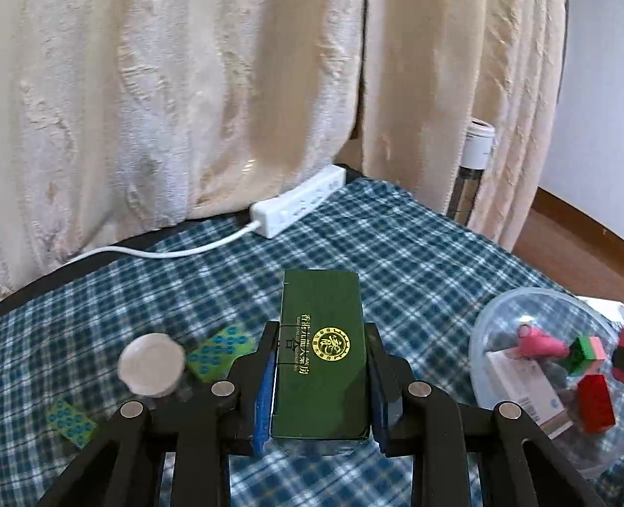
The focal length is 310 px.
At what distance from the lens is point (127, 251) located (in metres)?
0.374

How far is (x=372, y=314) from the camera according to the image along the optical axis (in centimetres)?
30.8

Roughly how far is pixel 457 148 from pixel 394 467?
1.786 ft

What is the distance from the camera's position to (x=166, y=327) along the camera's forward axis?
0.952ft

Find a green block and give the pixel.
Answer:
(579,353)

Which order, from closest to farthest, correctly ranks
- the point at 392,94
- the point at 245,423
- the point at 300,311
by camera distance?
the point at 245,423 < the point at 300,311 < the point at 392,94

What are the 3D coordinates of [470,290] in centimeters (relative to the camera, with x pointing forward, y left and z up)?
(32.9, -18.8, -4.4)

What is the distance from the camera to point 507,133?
899 mm

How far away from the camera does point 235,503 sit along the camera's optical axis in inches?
6.39

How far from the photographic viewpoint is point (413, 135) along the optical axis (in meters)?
0.548

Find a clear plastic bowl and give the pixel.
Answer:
(492, 346)

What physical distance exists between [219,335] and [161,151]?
209 millimetres

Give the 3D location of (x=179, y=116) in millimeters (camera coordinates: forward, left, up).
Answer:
(295, 148, 151)

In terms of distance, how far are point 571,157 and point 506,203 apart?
1426mm

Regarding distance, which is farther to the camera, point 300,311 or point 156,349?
point 156,349

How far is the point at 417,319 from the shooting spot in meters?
0.298

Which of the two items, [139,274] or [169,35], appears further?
[139,274]

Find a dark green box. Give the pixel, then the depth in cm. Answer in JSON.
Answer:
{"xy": [322, 356], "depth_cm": 9.9}

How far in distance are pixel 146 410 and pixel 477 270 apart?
391 mm

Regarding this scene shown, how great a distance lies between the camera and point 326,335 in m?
0.104

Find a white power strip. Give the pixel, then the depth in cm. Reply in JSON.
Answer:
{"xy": [298, 201], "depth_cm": 43.0}

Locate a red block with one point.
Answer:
[594,403]

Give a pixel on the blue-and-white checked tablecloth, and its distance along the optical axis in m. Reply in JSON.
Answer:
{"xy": [367, 251], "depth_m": 0.389}
